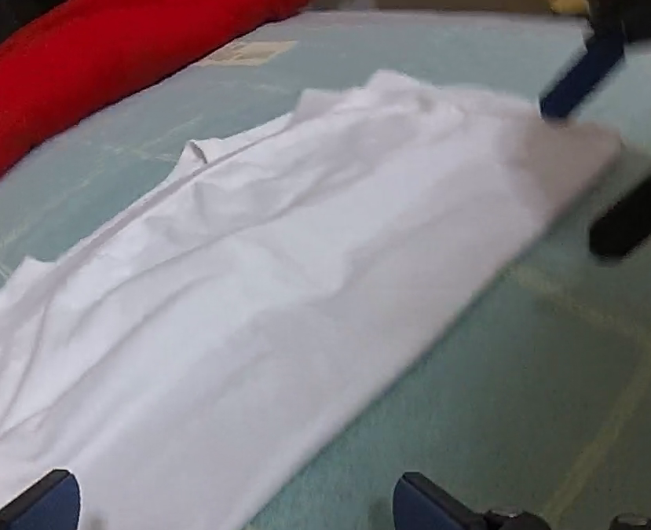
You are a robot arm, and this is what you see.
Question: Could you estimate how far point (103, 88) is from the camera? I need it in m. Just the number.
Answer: 0.630

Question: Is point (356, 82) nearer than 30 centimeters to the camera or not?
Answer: no

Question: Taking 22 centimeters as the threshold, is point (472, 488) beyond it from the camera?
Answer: no

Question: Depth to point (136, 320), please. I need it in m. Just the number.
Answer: 0.265

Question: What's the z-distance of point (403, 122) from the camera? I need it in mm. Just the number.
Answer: 370

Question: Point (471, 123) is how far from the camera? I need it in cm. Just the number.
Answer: 35.7

